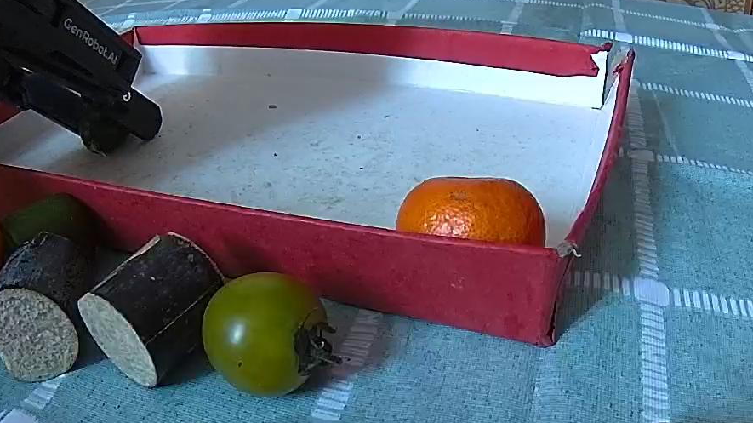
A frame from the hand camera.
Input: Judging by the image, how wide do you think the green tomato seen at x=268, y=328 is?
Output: 34 millimeters.
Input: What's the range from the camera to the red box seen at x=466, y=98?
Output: 328 millimeters.
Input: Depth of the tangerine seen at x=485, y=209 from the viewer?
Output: 182 millimeters.
